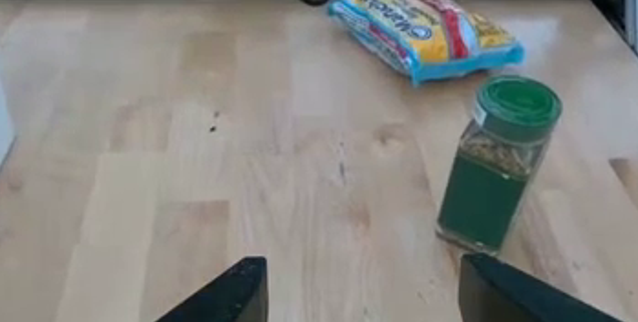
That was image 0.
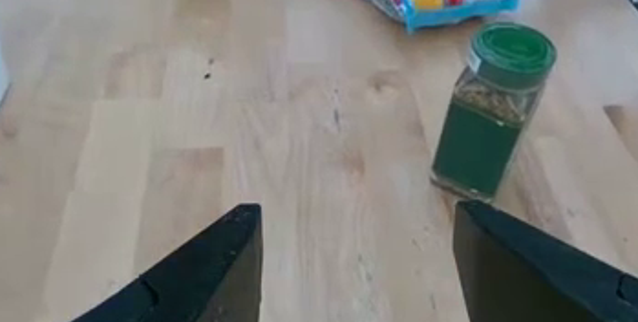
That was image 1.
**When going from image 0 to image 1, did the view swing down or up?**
Down.

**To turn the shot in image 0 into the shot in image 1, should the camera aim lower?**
Yes.

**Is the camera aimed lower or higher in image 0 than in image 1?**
Higher.

